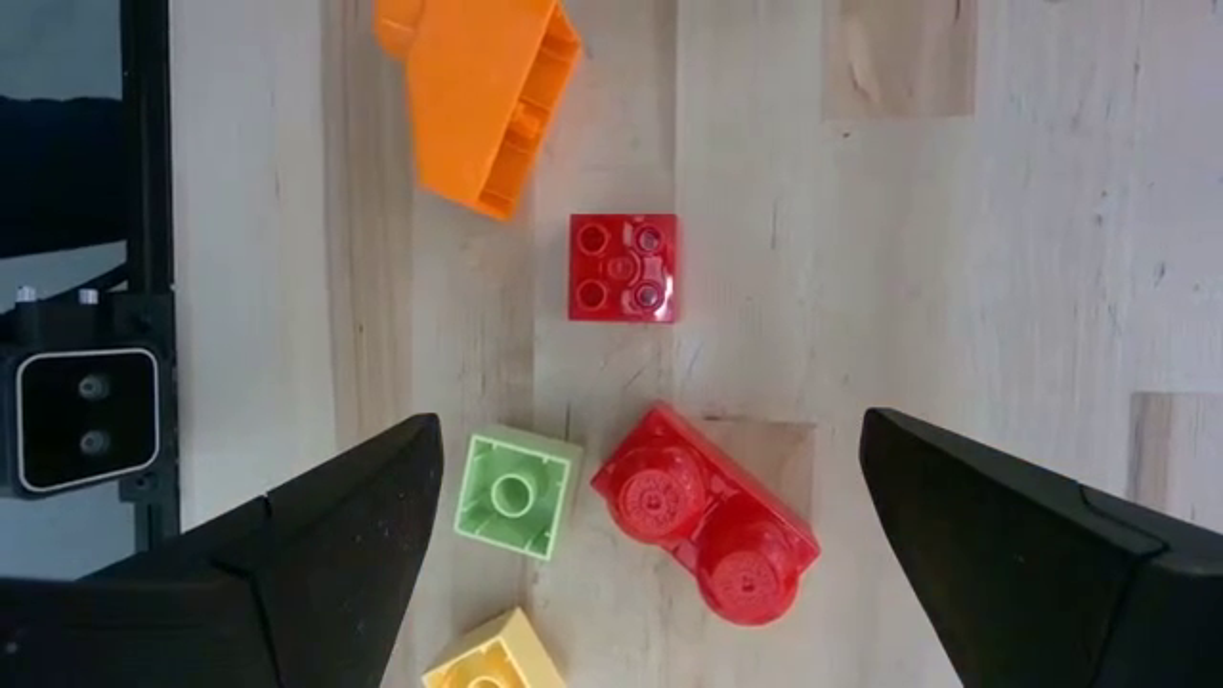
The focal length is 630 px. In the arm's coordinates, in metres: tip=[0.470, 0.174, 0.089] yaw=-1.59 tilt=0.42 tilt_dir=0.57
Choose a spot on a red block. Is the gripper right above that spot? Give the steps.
Red block: pixel (622, 245)
Spot straight below the gripper: (710, 396)
Error right in the image: about -0.024 m
Error up in the image: about 0.045 m
Image right, in the arm's axes = (cos(yaw), sin(yaw)) = (cos(-1.59), sin(-1.59)) = (-0.019, -1.000)
Image up, in the arm's axes = (-sin(yaw), cos(yaw)) = (1.000, -0.019)
Move = error right * image right + error up * image up = -0.024 * (-0.019, -1.000) + 0.045 * (1.000, -0.019) = (0.045, 0.023) m
Goal = tip + move = (0.470, 0.174) + (0.045, 0.023) = (0.515, 0.197) m
Distance to move = sqrt(0.045^2 + 0.023^2) = 0.051 m
Lined up (within 0.02 m)? 0.051 >= 0.02, so no
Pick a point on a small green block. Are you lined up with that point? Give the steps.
Small green block: pixel (520, 480)
Spot straight below the gripper: (710, 396)
Error right in the image: about -0.055 m
Error up in the image: about -0.026 m
Image right, in the arm's axes = (cos(yaw), sin(yaw)) = (cos(-1.59), sin(-1.59)) = (-0.019, -1.000)
Image up, in the arm's axes = (-sin(yaw), cos(yaw)) = (1.000, -0.019)
Move = error right * image right + error up * image up = -0.055 * (-0.019, -1.000) + (-0.026) * (1.000, -0.019) = (-0.025, 0.055) m
Goal = tip + move = (0.470, 0.174) + (-0.025, 0.055) = (0.445, 0.229) m
Distance to move = sqrt((-0.025)^2 + 0.055^2) = 0.060 m
Lined up (within 0.02 m)? 0.060 >= 0.02, so no
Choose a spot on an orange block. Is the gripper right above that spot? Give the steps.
Orange block: pixel (486, 50)
Spot straight below the gripper: (710, 396)
Error right in the image: about -0.059 m
Error up in the image: about 0.098 m
Image right, in the arm's axes = (cos(yaw), sin(yaw)) = (cos(-1.59), sin(-1.59)) = (-0.019, -1.000)
Image up, in the arm's axes = (-sin(yaw), cos(yaw)) = (1.000, -0.019)
Move = error right * image right + error up * image up = -0.059 * (-0.019, -1.000) + 0.098 * (1.000, -0.019) = (0.099, 0.057) m
Goal = tip + move = (0.470, 0.174) + (0.099, 0.057) = (0.569, 0.231) m
Distance to move = sqrt(0.099^2 + 0.057^2) = 0.114 m
Lined up (within 0.02 m)? 0.114 >= 0.02, so no
